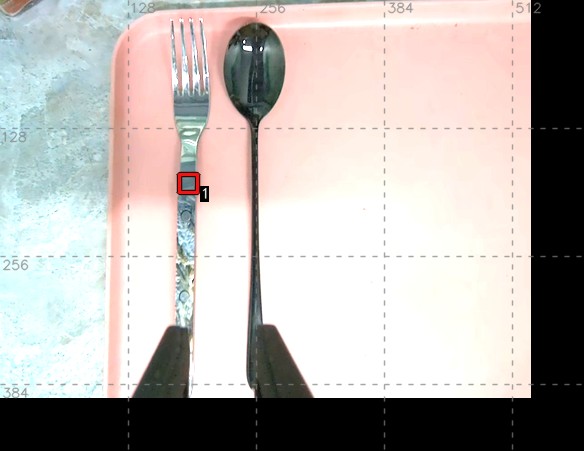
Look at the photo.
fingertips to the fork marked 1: 11.1 cm
